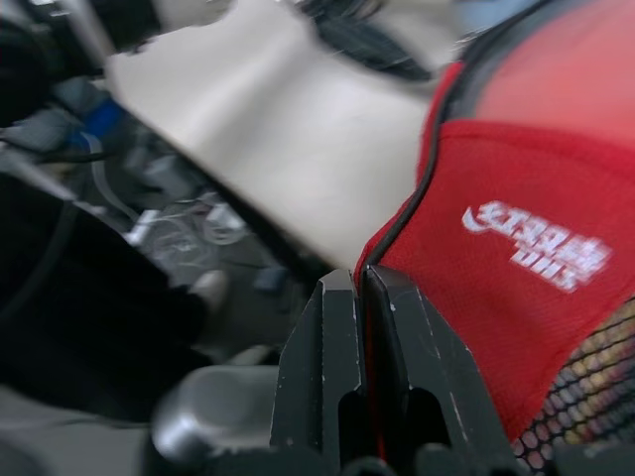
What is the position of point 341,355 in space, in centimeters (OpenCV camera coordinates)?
(0.5, 2.0, 6.5)

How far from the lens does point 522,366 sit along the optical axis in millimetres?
89

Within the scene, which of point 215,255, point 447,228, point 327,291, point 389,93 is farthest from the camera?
point 215,255

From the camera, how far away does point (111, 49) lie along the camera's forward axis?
258 millimetres

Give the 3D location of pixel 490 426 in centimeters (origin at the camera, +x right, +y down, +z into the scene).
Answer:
(2.6, 2.8, 5.6)

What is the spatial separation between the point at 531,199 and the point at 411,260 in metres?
0.037

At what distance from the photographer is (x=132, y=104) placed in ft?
1.236

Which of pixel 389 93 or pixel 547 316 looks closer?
pixel 547 316

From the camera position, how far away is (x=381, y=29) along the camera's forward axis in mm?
246

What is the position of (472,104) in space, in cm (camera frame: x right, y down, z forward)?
(5.9, -4.8, 14.1)

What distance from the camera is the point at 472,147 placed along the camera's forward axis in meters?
0.123

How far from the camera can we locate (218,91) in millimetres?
327

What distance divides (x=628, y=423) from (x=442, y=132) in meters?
0.109

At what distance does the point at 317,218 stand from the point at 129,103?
0.893ft

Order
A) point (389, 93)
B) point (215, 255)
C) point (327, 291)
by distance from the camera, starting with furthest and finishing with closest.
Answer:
point (215, 255) → point (389, 93) → point (327, 291)

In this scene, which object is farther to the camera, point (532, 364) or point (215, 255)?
point (215, 255)

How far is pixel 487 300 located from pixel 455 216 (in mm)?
26

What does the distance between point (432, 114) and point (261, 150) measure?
0.154 meters

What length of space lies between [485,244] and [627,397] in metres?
0.075

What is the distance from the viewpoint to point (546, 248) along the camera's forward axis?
98 millimetres

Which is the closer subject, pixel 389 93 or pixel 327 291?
pixel 327 291

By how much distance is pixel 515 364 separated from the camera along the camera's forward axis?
8.9 centimetres

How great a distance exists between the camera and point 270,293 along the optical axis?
985mm
